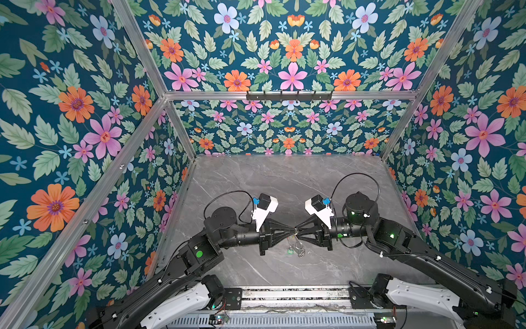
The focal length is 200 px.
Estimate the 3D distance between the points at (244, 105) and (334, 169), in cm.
61.3
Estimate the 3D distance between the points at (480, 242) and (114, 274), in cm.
126.8
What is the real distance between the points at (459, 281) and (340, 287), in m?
0.448
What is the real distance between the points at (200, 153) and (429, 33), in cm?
124.8
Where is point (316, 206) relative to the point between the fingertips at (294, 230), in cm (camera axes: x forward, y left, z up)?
-4.1, -5.5, 7.3
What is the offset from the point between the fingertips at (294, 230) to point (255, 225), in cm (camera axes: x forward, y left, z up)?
-3.5, 10.3, 2.3
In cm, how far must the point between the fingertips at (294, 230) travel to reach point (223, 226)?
20.3
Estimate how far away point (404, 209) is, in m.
1.054
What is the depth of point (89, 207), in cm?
56.3
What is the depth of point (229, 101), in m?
0.994
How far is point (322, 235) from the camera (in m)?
0.532
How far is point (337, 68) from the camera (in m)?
0.868
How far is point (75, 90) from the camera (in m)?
0.562
